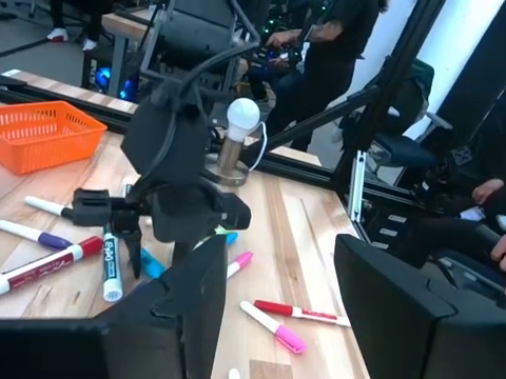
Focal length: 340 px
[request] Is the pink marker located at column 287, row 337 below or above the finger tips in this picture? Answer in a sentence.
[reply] The pink marker located at column 287, row 337 appears below the finger tips in the picture.
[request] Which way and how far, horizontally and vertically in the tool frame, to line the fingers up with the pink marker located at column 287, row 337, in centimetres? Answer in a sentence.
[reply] To center the pink marker located at column 287, row 337 on the tool axis, the gripper moves 2.7 centimetres to the right and 22.4 centimetres down.
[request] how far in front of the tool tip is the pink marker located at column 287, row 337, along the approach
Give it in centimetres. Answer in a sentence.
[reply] Along where the gripper points, the separation between its tips and the pink marker located at column 287, row 337 is 20.3 centimetres.
